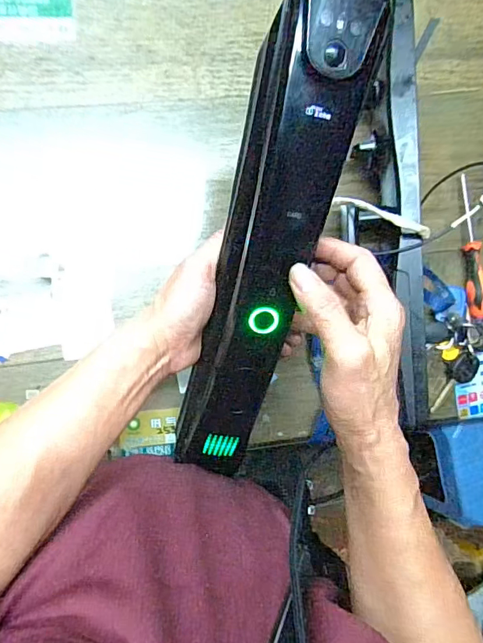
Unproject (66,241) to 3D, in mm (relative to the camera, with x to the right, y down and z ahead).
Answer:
(-176, -79, 453)

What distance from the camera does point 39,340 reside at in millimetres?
448

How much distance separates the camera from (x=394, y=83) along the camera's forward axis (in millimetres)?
438

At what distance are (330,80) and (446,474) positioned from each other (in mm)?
936

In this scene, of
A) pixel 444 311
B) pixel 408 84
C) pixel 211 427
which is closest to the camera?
pixel 211 427

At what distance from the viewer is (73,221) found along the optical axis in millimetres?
454

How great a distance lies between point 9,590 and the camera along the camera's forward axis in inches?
10.68

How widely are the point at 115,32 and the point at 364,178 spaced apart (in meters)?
0.290

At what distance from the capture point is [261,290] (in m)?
0.321

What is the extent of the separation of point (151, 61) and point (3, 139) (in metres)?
0.166

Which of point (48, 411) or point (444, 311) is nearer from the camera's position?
point (48, 411)

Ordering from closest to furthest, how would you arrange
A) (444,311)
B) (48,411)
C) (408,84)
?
(48,411), (408,84), (444,311)

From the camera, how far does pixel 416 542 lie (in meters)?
0.289

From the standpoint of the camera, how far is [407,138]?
439 millimetres

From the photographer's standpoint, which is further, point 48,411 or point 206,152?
point 206,152

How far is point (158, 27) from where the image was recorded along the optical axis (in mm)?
474

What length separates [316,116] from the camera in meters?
0.280

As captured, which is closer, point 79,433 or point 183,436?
point 79,433

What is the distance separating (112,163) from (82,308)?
149mm

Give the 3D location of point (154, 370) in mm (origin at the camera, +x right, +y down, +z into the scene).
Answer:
(-69, 39, 350)

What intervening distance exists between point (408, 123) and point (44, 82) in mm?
350

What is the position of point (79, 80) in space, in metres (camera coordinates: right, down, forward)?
(-0.160, -0.237, 0.456)

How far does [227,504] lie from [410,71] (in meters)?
0.421
